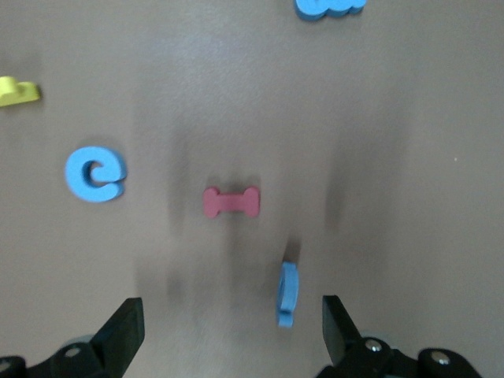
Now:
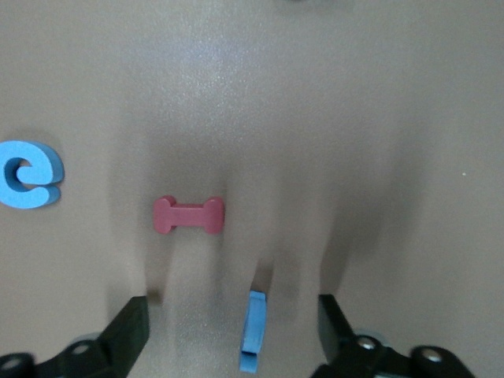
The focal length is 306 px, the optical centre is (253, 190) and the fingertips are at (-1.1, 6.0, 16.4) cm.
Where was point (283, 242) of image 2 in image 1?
[307, 222]
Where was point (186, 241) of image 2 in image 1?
[229, 223]
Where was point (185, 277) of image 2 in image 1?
[229, 253]
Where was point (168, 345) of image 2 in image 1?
[215, 310]
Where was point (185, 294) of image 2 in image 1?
[230, 267]
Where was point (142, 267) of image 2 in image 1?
[194, 246]
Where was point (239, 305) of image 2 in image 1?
[273, 275]
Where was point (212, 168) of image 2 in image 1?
[248, 163]
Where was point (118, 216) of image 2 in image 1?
[173, 204]
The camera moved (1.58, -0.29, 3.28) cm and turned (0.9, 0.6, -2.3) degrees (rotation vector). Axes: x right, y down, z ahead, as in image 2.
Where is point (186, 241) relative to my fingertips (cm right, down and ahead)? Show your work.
Same point in image 1: (229, 223)
Lens distortion: small
With the camera's turn undone = (229, 223) rotated by (-0.9, -0.6, 2.3) degrees = (224, 227)
Shift in x = 224 - 186 = 38 px
Pixels from centre = 224 - 253 = -29 px
Depth = (focal length * move right - pixels from centre * move ahead) / shift = (306 * 1.58 - (-29) * 3.28) / 38 = (483.48 - (-95.12)) / 38 = 578.6 / 38 = 15.2 cm
Right of the camera = (x - centre x) * depth / focal length = (186 - 253) * 15.2 / 306 = -3.3 cm
Down from the camera = (y - centre y) * depth / focal length = (241 - 190) * 15.2 / 306 = 2.5 cm
Offset = (right, down, depth) - fingertips = (-3.3, 2.5, 15.2) - (-1.1, 6.0, 16.4) = (-2.2, -3.5, -1.2) cm
Is that point where the fingertips would close? no
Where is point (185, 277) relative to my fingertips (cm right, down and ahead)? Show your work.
Same point in image 1: (229, 253)
Lens distortion: small
With the camera's turn undone = (229, 253) rotated by (-0.9, -0.6, 2.3) degrees = (223, 257)
Shift in x = 223 - 185 = 38 px
Pixels from centre = 223 - 253 = -30 px
Depth = (focal length * move right - pixels from centre * move ahead) / shift = (306 * 1.58 - (-30) * 3.28) / 38 = (483.48 - (-98.4)) / 38 = 581.88 / 38 = 15.3 cm
Right of the camera = (x - centre x) * depth / focal length = (185 - 253) * 15.3 / 306 = -3.4 cm
Down from the camera = (y - centre y) * depth / focal length = (277 - 190) * 15.3 / 306 = 4.4 cm
Offset = (right, down, depth) - fingertips = (-3.4, 4.4, 15.3) - (-1.1, 6.0, 16.4) = (-2.3, -1.6, -1.1) cm
Is that point where the fingertips would close? maybe
